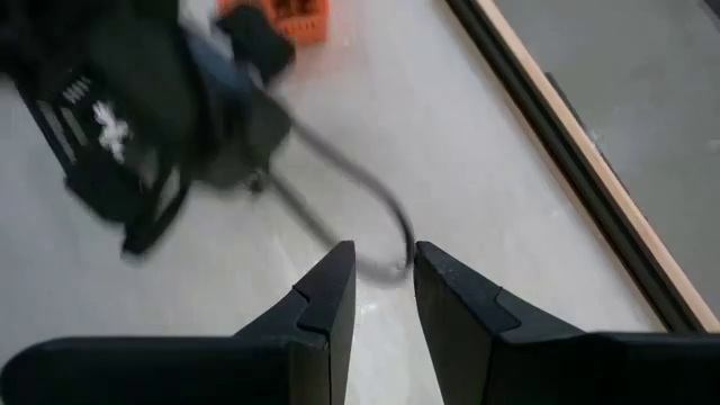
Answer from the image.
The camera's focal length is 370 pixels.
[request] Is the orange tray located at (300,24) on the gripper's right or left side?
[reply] Left.
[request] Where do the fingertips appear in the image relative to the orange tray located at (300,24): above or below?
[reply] Below.
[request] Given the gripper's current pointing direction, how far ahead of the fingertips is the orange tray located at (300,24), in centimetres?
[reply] 32.2 cm.
